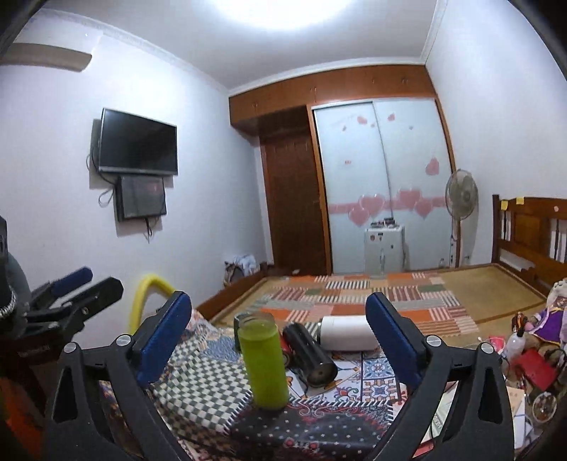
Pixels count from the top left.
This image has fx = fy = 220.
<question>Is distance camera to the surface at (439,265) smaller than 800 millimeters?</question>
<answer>No.</answer>
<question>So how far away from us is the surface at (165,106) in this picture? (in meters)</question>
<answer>Around 1.475 meters.</answer>
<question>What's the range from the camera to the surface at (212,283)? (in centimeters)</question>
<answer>Maybe 203.7 centimeters.</answer>
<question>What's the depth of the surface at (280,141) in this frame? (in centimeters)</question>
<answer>Depth: 295.9 centimeters.</answer>
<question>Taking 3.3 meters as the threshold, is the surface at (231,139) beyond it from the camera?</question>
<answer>No.</answer>
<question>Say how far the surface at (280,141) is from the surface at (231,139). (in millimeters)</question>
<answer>About 760 millimeters.</answer>
